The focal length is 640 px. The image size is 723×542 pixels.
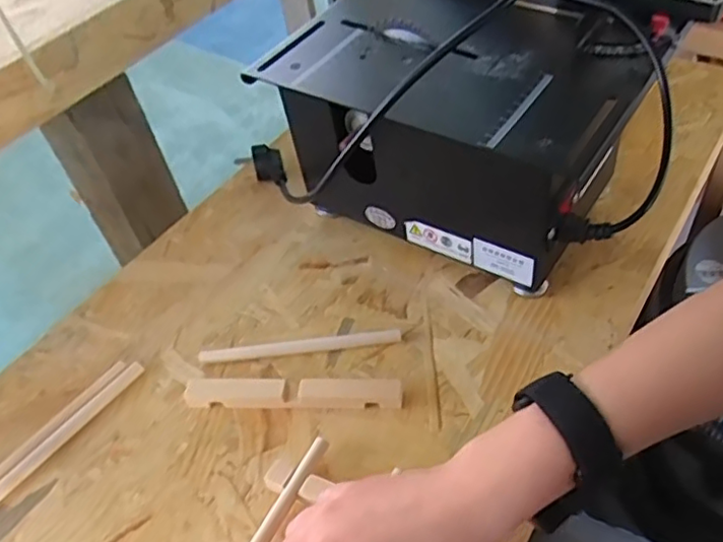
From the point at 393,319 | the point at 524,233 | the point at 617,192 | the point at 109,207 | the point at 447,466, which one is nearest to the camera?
the point at 447,466

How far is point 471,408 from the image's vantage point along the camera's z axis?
0.43 m

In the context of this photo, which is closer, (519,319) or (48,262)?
(519,319)

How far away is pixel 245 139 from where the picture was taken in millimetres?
1725

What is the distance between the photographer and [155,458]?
0.44 m

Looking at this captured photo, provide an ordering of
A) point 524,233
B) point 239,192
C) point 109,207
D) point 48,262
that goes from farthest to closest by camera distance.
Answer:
point 48,262
point 109,207
point 239,192
point 524,233

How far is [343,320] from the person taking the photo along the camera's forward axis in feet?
1.66

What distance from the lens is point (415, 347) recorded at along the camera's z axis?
476 millimetres

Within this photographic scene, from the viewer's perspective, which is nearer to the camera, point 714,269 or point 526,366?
point 526,366

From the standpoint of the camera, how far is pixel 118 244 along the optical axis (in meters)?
0.84

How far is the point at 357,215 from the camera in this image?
55.8cm

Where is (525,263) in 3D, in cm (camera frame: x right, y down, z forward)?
(12.4, -0.5, 47.2)

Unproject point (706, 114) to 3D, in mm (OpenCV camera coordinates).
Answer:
(354, -159, 638)

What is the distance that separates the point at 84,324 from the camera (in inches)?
21.11

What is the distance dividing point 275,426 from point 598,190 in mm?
344

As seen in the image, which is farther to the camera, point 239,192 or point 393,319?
point 239,192

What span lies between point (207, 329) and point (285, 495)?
172 millimetres

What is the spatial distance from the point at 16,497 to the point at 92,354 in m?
0.12

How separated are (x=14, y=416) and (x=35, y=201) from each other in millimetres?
1407

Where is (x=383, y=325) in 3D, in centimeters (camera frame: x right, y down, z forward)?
(1.9, 4.4, 49.5)

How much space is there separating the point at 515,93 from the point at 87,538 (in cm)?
39.9

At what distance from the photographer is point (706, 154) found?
598mm

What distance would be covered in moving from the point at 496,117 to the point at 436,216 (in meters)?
0.10
